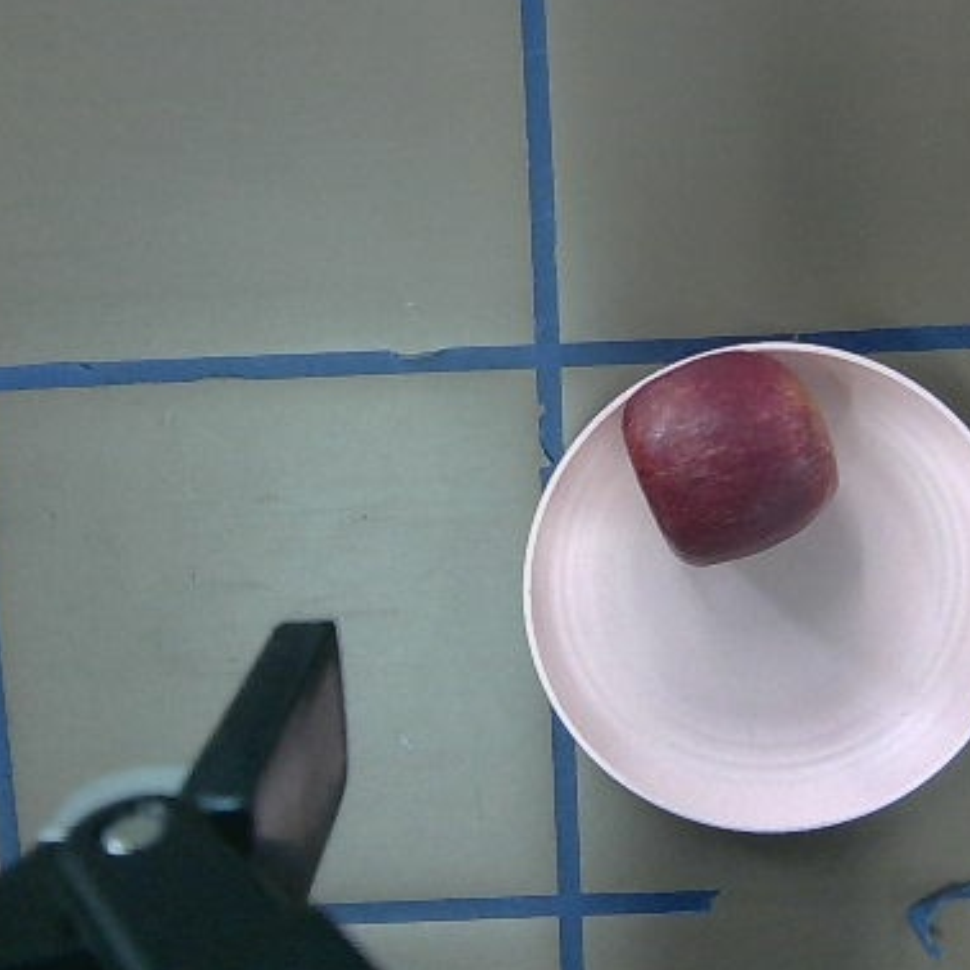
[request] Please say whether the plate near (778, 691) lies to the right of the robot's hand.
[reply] Yes
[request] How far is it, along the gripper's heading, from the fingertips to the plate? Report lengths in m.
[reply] 0.315 m
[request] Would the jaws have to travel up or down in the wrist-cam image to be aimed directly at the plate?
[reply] Down
